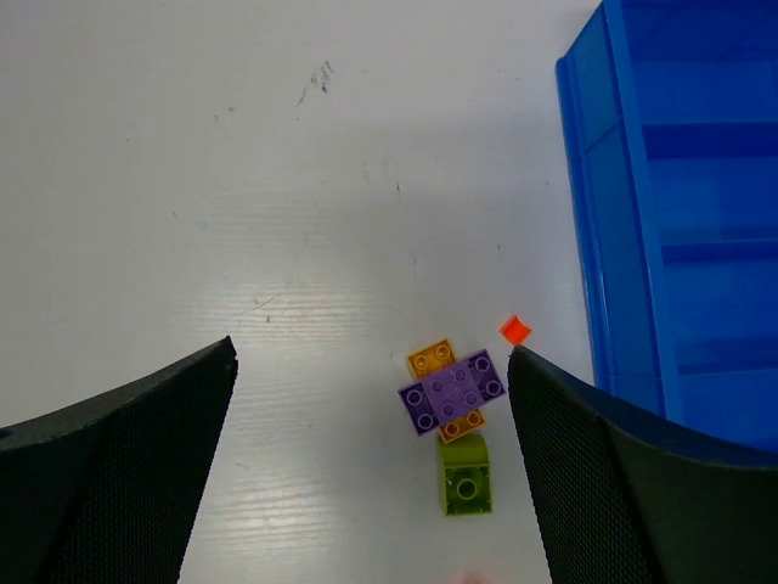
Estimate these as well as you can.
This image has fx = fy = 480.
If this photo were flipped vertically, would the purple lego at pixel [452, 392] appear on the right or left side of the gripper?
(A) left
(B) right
B
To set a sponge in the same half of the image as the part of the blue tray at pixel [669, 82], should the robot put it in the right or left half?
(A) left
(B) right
B
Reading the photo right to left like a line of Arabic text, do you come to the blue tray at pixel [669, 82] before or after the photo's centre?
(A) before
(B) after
A
